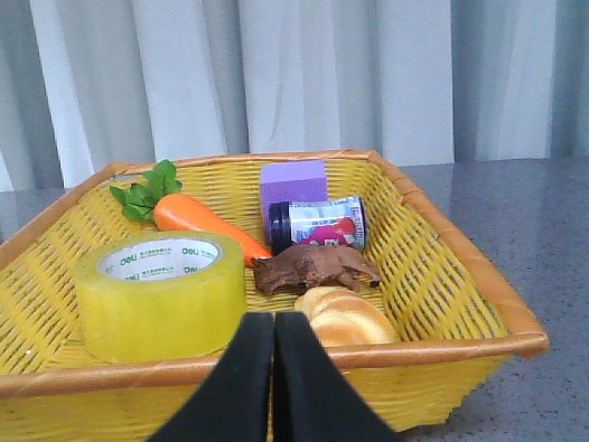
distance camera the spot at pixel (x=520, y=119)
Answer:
72.2 cm
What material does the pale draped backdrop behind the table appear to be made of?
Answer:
It appears to be made of fabric.
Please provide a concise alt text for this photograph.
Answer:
A yellow basket with a brown rim holds a roll of tape, a toy carrot, a dark jar and other small items on a grey surface.
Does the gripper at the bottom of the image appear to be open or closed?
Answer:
The gripper appears to be closed, as its dark fingers are together with only a thin line between them.
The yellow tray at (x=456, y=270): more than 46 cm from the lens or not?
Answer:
no
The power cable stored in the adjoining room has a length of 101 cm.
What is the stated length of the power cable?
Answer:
101 cm
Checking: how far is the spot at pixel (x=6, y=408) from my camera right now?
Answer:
21.4 cm
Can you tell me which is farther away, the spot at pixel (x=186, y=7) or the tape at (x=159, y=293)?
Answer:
the spot at pixel (x=186, y=7)
